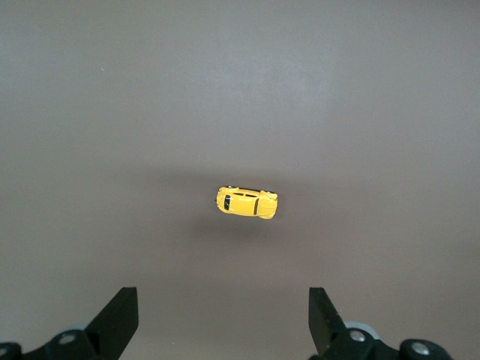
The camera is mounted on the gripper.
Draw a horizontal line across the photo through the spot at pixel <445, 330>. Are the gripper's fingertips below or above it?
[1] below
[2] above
[2]
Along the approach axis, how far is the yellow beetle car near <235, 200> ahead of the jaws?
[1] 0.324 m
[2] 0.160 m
[1]
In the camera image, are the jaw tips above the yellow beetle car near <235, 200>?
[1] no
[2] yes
[1]
